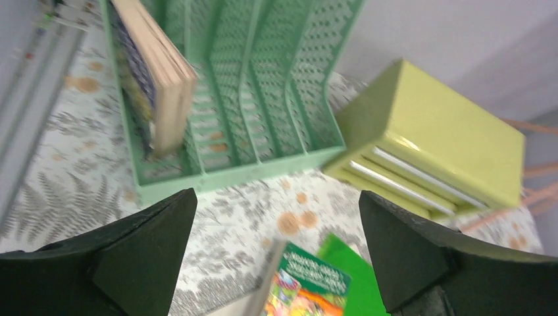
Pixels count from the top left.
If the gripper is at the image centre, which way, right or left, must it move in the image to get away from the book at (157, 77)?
Right.
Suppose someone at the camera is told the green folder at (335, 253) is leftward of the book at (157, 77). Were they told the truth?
No.
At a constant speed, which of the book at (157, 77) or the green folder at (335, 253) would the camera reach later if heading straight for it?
The green folder.
